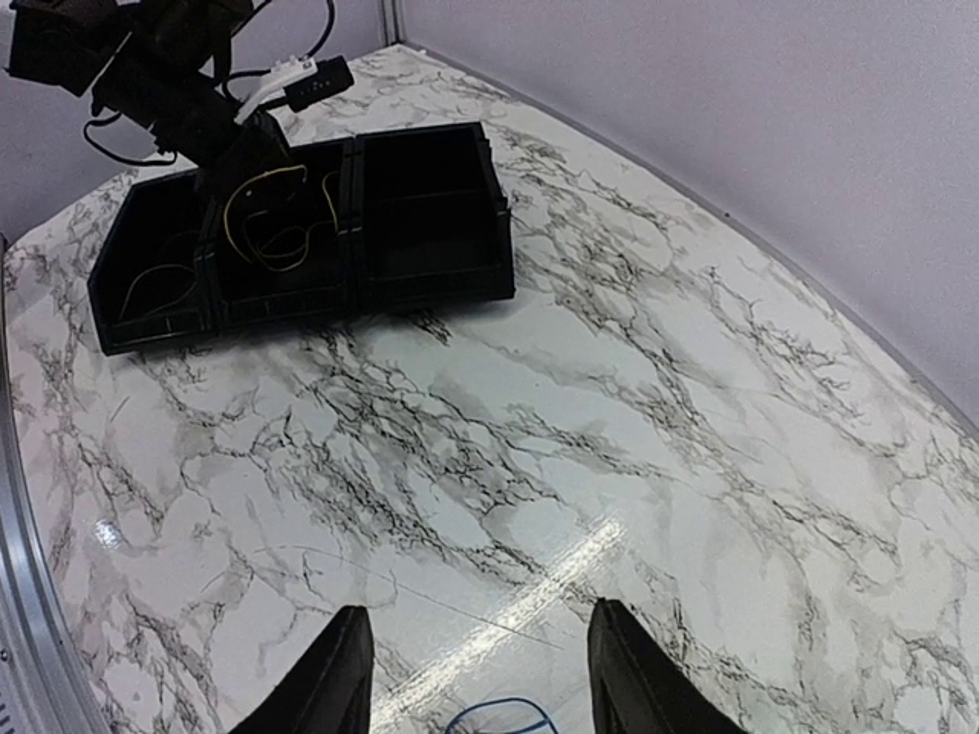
gripper aim correction toward the black tray seen at x=355, y=214:
Left by 9.3 centimetres, then up by 2.0 centimetres.
the black tray seen at x=355, y=214 depth along approach from the fingertips:
33.8 centimetres.
